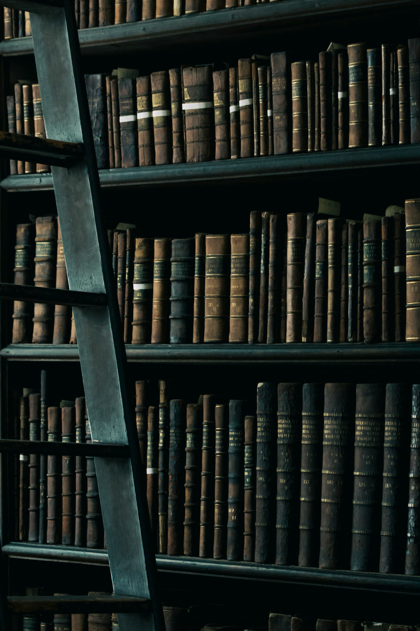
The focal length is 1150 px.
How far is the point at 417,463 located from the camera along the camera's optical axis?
199cm

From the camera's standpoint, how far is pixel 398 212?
2092 mm

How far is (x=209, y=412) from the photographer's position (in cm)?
220

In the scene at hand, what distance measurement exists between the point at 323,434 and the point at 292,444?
6cm

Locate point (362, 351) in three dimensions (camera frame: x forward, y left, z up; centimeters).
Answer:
(204, -27, -6)

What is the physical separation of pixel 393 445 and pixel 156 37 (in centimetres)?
92

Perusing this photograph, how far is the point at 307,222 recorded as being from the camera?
2109mm

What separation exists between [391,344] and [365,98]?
1.45 ft

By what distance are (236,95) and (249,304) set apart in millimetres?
401

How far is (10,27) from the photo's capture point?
2.38 meters

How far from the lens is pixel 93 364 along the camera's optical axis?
1.62 metres

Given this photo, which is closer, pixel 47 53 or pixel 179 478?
pixel 47 53

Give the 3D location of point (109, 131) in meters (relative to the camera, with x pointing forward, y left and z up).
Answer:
(2.31, 0.20, 0.37)

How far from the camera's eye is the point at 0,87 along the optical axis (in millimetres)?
2392

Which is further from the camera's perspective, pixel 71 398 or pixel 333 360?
pixel 71 398

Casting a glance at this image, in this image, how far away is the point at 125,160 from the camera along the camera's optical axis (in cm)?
229

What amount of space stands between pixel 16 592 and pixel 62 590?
13 cm

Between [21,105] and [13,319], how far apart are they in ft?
1.46

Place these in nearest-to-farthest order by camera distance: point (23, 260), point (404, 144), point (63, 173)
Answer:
point (63, 173), point (404, 144), point (23, 260)

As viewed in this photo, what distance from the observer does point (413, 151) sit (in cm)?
200

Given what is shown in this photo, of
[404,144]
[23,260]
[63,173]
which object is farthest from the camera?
[23,260]

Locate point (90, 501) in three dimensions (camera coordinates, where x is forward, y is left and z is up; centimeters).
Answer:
(229, 24, -36)

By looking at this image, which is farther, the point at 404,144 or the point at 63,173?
the point at 404,144
